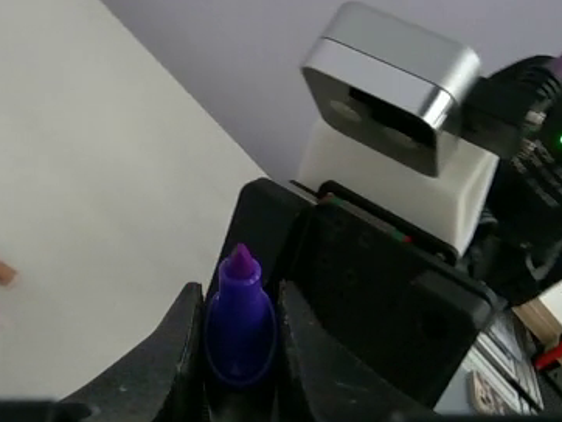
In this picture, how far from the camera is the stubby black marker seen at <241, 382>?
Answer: 4.7 in.
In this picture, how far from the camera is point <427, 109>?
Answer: 5.9 in.
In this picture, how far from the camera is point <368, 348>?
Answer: 7.3 in.
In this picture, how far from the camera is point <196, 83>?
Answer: 32.0 in.
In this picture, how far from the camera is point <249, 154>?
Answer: 33.6 in.
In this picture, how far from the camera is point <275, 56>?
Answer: 30.7 in.
